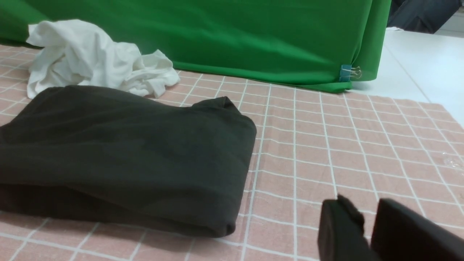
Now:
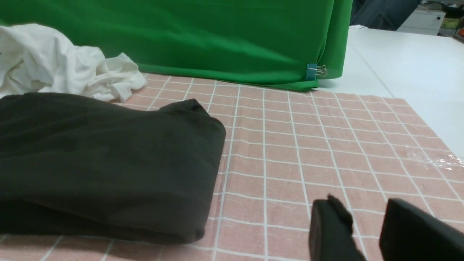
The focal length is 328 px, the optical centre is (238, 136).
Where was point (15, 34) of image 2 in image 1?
[59, 29]
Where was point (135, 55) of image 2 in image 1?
[170, 52]
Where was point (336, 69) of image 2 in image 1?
[370, 71]
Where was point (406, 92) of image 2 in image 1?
[444, 98]
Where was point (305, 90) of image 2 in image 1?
[338, 91]
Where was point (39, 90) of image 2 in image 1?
[79, 83]
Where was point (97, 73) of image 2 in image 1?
[133, 69]
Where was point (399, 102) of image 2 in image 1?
[436, 107]
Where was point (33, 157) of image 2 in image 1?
[75, 146]
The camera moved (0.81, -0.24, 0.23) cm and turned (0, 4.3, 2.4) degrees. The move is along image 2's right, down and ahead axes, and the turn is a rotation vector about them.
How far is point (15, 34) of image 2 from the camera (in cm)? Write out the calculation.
Match in image 1: (59, 29)
Lens distortion: small
Corrected for the turn = (59, 29) rotated by (0, -4.3, -2.4) degrees = (21, 33)
Parallax in x = 21 - 15 = 6 px, too small to triangulate
Estimated depth ≈ 48.3 cm
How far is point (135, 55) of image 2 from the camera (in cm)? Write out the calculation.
Match in image 1: (170, 52)
Lens distortion: small
Corrected for the turn = (170, 52) rotated by (0, -4.3, -2.4) degrees = (140, 54)
Parallax in x = 140 - 135 = 5 px, too small to triangulate
Estimated depth ≈ 67.1 cm
